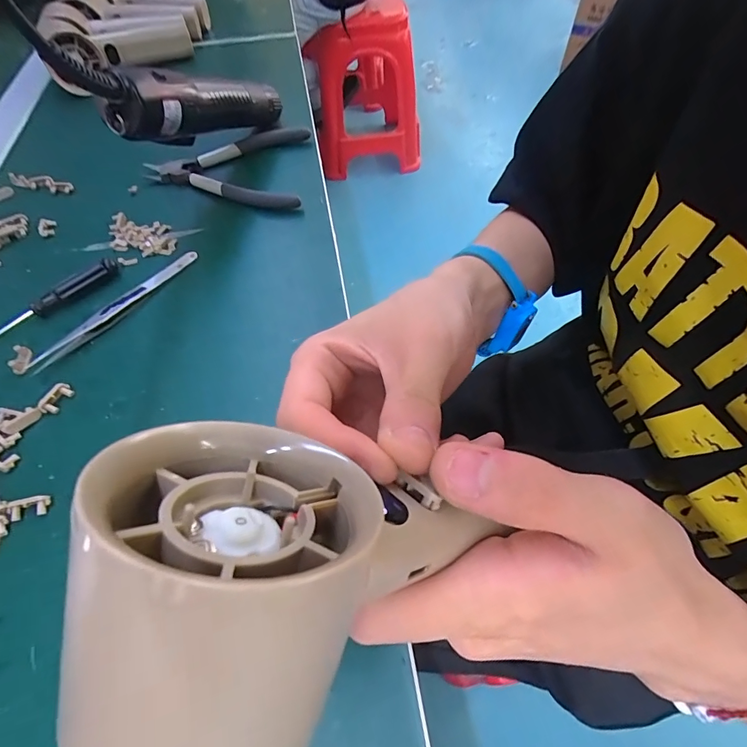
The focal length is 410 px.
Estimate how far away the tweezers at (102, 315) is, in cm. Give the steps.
Edges: (33, 372), (195, 251)
Physical size across the view ≈ 13.7 cm
Size in pixels = √((195 − 33)² + (372 − 251)²) = 202 px
Distance from the camera = focal length × physical size / size in pixels = 410 × 13.7 / 202 = 27.8 cm
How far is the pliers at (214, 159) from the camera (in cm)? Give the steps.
Edges: (144, 165), (311, 132)
Physical size across the view ≈ 15.6 cm
Size in pixels = √((311 − 144)² + (165 − 132)²) = 170 px
Distance from the camera = focal length × physical size / size in pixels = 410 × 15.6 / 170 = 37.6 cm
